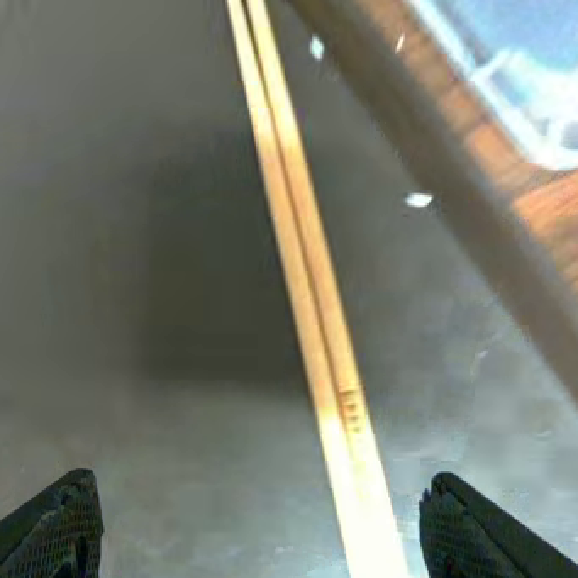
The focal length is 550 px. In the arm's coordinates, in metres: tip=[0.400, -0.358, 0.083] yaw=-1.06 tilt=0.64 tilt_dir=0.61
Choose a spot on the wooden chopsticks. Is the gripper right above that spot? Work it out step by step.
Wooden chopsticks: at (299, 290)
Going straight down, the gripper lands at: (277, 457)
Error right in the picture ≈ 0.007 m
Error up in the picture ≈ 0.053 m
Picture right, in the arm's axes = (cos(yaw), sin(yaw)) = (cos(-1.06), sin(-1.06)) = (0.489, -0.872)
Picture up, in the arm's axes = (-sin(yaw), cos(yaw)) = (0.872, 0.489)
Move = error right · picture right + error up · picture up = 0.007 · (0.489, -0.872) + 0.053 · (0.872, 0.489) = (0.050, 0.020) m
Target = tip + move = (0.400, -0.358) + (0.050, 0.020) = (0.450, -0.338) m
Length of the move = √(0.050² + 0.020²) = 0.054 m
Lined up (within 0.02 m)? 0.054 ≥ 0.02, so no
